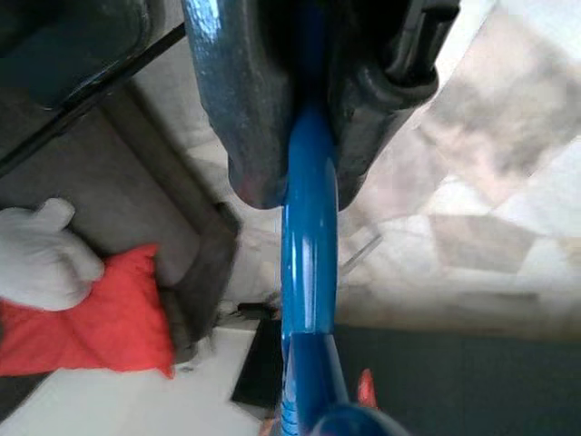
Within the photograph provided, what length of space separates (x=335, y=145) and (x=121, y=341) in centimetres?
107.8

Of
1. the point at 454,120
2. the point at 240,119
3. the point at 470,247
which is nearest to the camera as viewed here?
the point at 240,119

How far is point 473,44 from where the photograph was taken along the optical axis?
0.689 metres

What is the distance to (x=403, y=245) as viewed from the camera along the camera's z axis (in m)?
1.180

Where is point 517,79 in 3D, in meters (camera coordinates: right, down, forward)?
(0.448, -0.288, 0.708)

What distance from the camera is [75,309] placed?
0.952m

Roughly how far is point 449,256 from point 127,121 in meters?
1.023

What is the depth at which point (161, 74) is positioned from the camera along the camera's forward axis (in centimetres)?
96.2

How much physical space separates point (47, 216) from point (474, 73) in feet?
3.162

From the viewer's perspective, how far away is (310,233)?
66 millimetres

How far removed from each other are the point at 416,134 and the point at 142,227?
72.4cm

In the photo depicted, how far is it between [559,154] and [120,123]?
1.042 metres

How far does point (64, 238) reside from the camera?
0.836 metres

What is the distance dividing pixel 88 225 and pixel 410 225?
88.3 cm

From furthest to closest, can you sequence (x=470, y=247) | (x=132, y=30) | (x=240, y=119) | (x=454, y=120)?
(x=470, y=247) > (x=454, y=120) > (x=132, y=30) > (x=240, y=119)

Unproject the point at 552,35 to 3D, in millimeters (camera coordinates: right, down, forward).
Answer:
(466, -338, 641)

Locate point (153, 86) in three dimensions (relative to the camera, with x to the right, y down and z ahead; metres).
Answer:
(-0.381, -0.386, 1.002)

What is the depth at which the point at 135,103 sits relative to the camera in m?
1.025

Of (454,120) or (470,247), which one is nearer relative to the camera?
(454,120)

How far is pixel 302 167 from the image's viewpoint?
64mm

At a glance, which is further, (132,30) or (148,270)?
(148,270)

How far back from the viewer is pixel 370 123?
0.061 m

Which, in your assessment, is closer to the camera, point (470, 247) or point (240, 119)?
point (240, 119)
